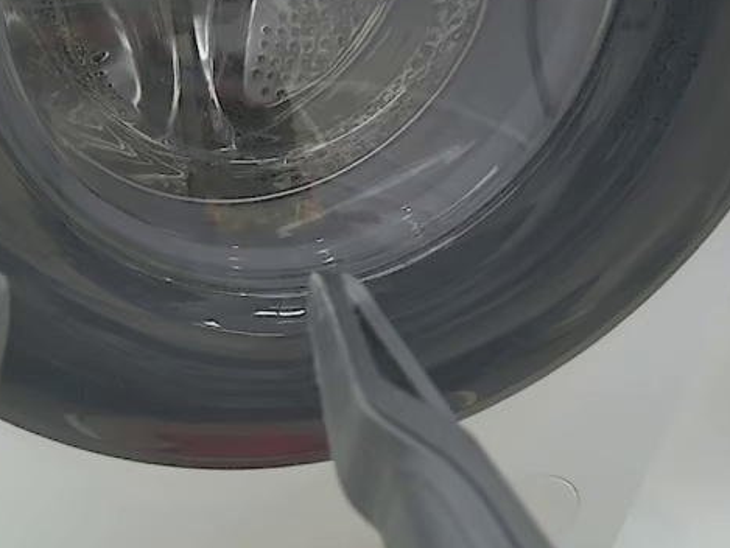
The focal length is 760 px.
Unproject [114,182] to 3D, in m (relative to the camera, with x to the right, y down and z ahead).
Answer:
(-0.122, -0.046, 0.361)

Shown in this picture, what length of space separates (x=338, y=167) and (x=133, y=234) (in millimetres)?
122

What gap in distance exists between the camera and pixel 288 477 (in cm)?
49.3

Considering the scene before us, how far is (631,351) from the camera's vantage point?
0.549m

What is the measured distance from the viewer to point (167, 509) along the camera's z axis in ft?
1.544

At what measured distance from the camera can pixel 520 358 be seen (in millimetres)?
470

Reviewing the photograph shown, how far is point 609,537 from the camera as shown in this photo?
673 millimetres

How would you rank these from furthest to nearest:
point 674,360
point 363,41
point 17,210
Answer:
point 674,360 > point 363,41 > point 17,210

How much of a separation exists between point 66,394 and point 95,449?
0.039m

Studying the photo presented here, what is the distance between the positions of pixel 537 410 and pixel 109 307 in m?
0.307

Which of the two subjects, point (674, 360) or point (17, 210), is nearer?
point (17, 210)

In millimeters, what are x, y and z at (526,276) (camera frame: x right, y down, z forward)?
(85, 1, 455)

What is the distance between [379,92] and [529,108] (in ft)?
0.256

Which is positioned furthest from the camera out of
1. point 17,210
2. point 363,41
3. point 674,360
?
point 674,360

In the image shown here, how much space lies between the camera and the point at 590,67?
42.0 centimetres

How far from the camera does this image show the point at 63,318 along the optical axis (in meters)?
0.351

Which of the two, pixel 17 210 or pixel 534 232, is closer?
pixel 17 210

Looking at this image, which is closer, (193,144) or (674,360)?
(193,144)

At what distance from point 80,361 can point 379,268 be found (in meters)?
0.171

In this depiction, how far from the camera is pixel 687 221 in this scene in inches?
17.88

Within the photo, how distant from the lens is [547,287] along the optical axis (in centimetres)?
45.7

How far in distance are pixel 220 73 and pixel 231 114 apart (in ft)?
0.074

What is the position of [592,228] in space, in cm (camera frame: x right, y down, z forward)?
(11.7, -2.4, 44.9)
